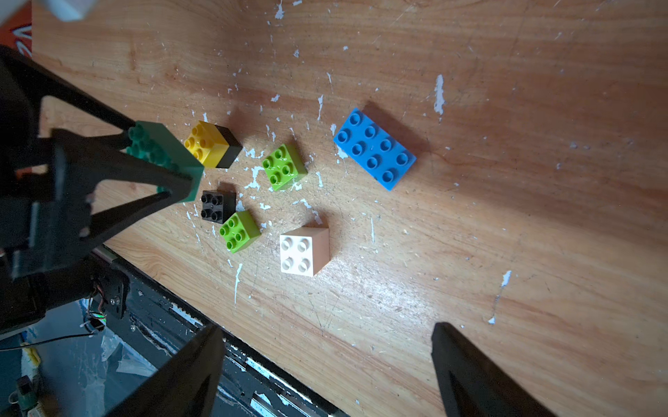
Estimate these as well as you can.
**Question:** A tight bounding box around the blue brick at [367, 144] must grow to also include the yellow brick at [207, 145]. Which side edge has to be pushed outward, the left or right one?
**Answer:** left

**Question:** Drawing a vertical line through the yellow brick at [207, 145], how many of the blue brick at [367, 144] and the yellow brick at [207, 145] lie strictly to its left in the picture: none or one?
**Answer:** none

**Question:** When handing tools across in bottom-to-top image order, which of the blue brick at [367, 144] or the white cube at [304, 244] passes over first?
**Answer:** the white cube

